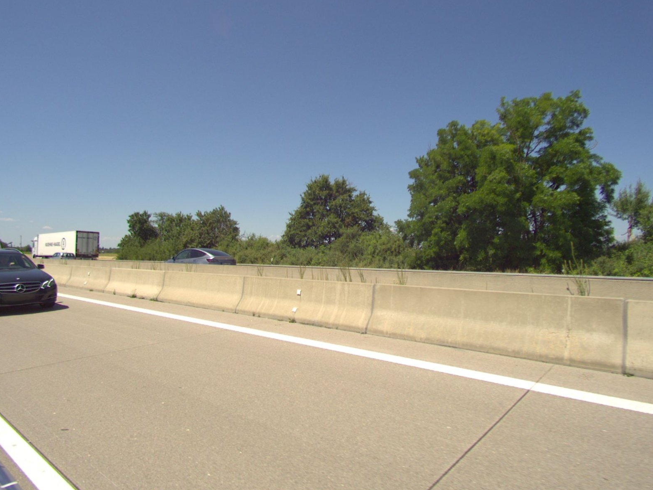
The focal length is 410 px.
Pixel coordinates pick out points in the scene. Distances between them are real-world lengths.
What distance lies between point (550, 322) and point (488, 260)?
25771 millimetres

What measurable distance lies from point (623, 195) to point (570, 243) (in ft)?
33.4

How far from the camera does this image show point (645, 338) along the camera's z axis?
4948 millimetres

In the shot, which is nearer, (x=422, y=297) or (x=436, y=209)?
(x=422, y=297)

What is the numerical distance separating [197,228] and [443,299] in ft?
181

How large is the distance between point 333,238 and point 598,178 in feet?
85.1

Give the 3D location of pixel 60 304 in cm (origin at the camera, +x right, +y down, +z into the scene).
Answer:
(-725, 159, 1087)

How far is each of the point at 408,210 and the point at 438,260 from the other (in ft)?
14.6

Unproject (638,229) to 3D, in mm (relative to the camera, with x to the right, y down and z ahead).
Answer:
(21045, -1051, 29224)

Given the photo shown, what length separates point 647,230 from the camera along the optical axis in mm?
27017

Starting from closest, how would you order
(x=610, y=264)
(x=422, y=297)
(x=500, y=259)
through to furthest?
(x=422, y=297), (x=610, y=264), (x=500, y=259)

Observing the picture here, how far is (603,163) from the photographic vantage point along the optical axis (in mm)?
27744

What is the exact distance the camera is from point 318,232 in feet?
143

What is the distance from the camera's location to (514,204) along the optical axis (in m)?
28.4

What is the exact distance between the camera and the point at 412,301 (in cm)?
684

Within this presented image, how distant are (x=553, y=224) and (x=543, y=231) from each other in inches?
69.4

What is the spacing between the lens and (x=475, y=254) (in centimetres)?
2954

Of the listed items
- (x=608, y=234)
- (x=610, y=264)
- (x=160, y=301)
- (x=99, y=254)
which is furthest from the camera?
(x=99, y=254)

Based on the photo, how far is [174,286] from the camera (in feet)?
36.6

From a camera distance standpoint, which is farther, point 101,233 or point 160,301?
point 101,233

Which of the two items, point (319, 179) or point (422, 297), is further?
point (319, 179)

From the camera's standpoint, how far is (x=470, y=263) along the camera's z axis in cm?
3032

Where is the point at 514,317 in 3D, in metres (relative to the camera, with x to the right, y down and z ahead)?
(2.60, 0.97, 5.89)
